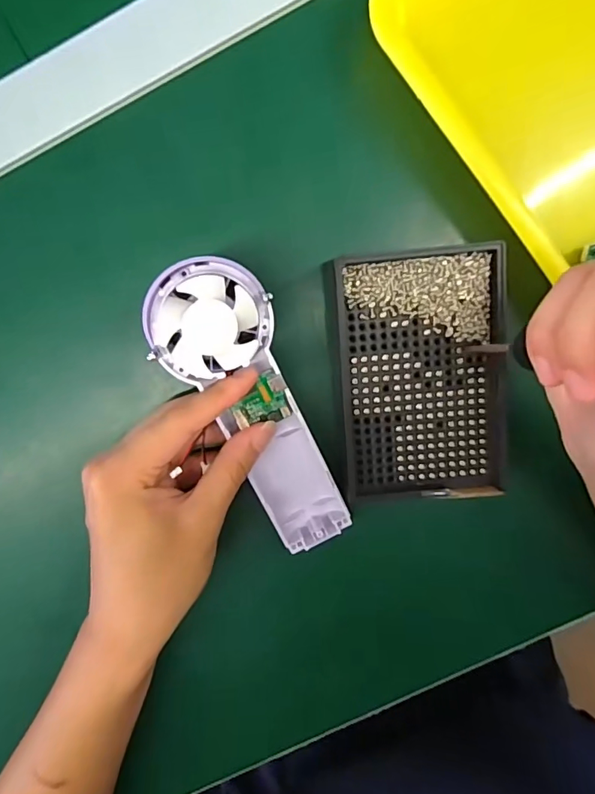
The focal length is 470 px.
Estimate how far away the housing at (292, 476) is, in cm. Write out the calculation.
Edge pixels: (165, 269), (351, 523)
Physical size ≈ 17.1 cm
Size in pixels = sqrt((351 - 165)^2 + (523 - 269)^2) = 315 px
Depth = focal length * physical size / size in pixels = 470 * 17.1 / 315 = 25.5 cm
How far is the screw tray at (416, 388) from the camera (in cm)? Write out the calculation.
Edge pixels: (422, 250), (422, 495)
Physical size ≈ 13.7 cm
Size in pixels = 495 - 250 = 245 px
Depth = focal length * physical size / size in pixels = 470 * 13.7 / 245 = 26.3 cm
